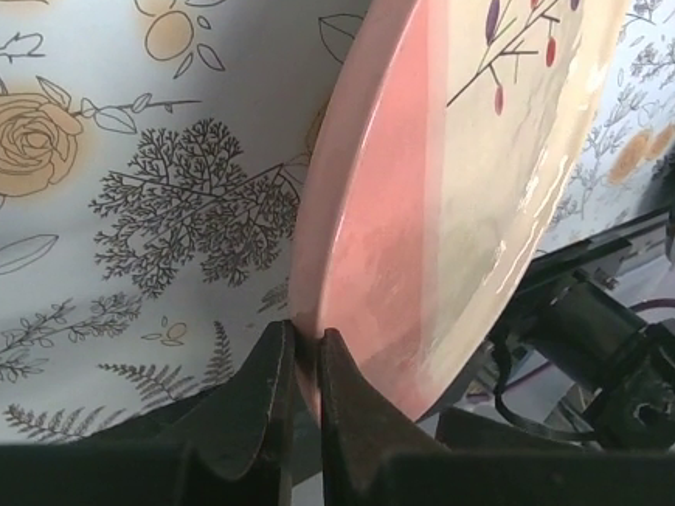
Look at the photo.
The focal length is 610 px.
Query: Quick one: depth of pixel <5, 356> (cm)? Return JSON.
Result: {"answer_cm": 16.4}
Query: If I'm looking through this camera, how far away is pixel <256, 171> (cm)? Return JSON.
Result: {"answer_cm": 18.7}
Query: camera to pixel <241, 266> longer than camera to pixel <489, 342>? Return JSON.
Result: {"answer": false}
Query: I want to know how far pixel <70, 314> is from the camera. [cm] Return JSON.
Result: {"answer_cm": 17.1}
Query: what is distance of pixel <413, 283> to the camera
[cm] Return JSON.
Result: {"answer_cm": 19.1}
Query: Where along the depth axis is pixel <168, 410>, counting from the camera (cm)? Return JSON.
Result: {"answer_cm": 23.0}
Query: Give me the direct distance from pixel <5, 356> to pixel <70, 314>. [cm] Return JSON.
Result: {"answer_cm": 2.1}
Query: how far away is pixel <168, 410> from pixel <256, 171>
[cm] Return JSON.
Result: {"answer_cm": 10.4}
